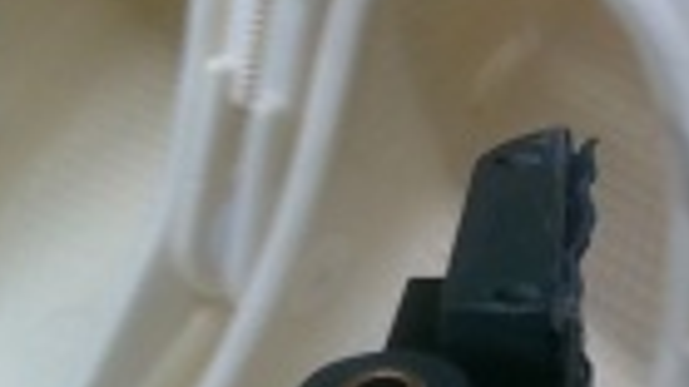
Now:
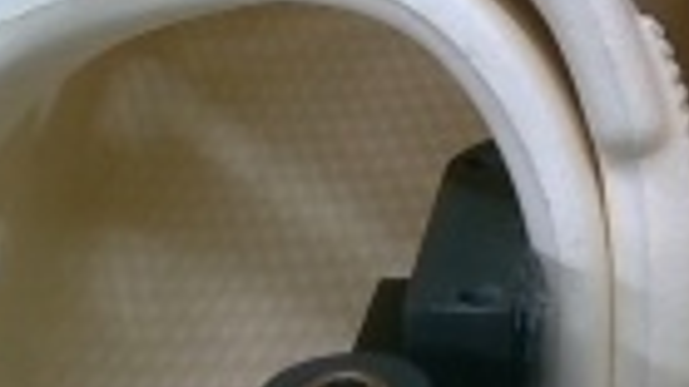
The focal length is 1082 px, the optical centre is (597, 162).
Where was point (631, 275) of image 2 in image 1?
out of view
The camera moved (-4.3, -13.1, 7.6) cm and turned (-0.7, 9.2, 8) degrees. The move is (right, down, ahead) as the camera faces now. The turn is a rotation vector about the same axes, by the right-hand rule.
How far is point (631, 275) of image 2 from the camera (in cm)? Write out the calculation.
Same point in image 1: out of view, so can't triangulate
Depth ≈ 8.0 cm
